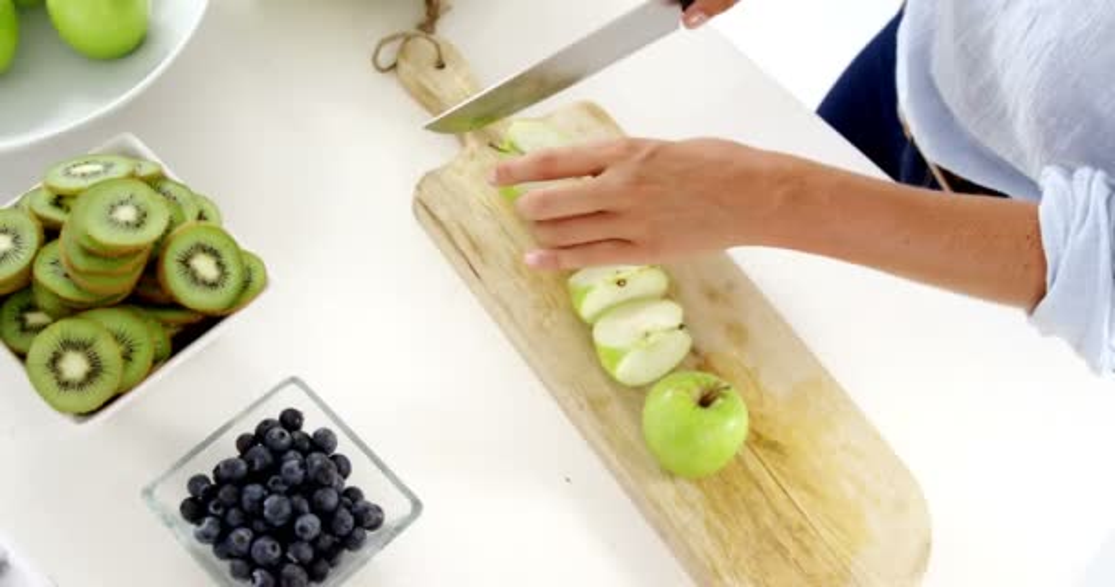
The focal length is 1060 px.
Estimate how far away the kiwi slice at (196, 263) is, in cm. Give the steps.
Edge pixels: (203, 222), (203, 314)
Real size ≈ 7.2 cm
Size in pixels = 314 - 222 = 92 px
Distance from the camera = focal length × real size / size in pixels = 1060 × 7.2 / 92 = 83.0 cm
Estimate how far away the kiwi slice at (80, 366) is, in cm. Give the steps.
Edge pixels: (24, 366), (124, 366)
Real size ≈ 7.4 cm
Size in pixels = 124 - 24 = 100 px
Distance from the camera = focal length × real size / size in pixels = 1060 × 7.4 / 100 = 78.4 cm
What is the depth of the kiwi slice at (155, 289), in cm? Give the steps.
Edge pixels: (145, 272), (167, 304)
Real size ≈ 3.1 cm
Size in pixels = √((167 - 145)² + (304 - 272)²) = 39 px
Distance from the camera = focal length × real size / size in pixels = 1060 × 3.1 / 39 = 84.3 cm
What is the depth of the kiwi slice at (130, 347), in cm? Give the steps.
Edge pixels: (91, 310), (130, 390)
Real size ≈ 6.8 cm
Size in pixels = √((130 - 91)² + (390 - 310)²) = 89 px
Distance from the camera = focal length × real size / size in pixels = 1060 × 6.8 / 89 = 81.0 cm
